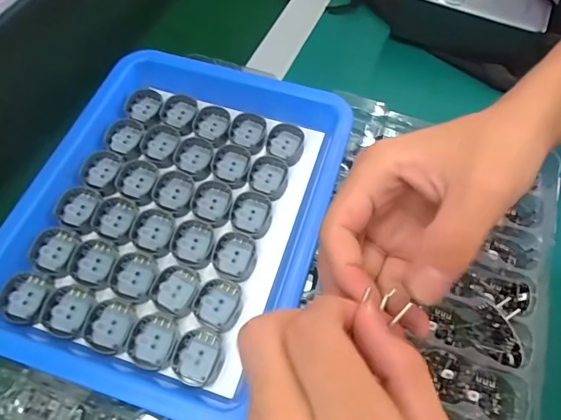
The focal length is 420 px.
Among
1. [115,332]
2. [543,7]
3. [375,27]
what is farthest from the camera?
[375,27]

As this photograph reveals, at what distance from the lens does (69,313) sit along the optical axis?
9.36 inches

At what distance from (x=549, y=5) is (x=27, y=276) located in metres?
0.468

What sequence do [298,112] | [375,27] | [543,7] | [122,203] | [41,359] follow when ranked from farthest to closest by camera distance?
1. [375,27]
2. [543,7]
3. [298,112]
4. [122,203]
5. [41,359]

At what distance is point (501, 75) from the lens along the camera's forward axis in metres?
0.394

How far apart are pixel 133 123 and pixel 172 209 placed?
7.7 cm

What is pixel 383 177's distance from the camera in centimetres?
18.6

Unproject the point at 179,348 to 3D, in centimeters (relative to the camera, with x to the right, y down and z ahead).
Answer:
(-5.6, 7.6, 23.1)

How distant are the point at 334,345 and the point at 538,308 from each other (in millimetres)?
189

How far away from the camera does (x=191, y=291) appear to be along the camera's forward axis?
244 millimetres

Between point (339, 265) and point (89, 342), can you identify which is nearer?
point (339, 265)

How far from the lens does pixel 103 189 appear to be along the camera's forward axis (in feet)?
0.902

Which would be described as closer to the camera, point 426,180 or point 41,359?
point 426,180

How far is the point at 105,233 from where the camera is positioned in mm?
261

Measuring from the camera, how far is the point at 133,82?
31.0cm

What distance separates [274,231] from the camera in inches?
10.62

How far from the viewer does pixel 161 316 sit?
0.238 metres

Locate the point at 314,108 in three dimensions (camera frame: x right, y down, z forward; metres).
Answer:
(0.024, -0.072, 0.295)

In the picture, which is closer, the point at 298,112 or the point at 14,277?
the point at 14,277

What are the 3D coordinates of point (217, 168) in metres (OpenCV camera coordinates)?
(-0.043, -0.028, 0.284)

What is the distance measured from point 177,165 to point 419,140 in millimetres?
163

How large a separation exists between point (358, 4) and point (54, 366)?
0.427 meters
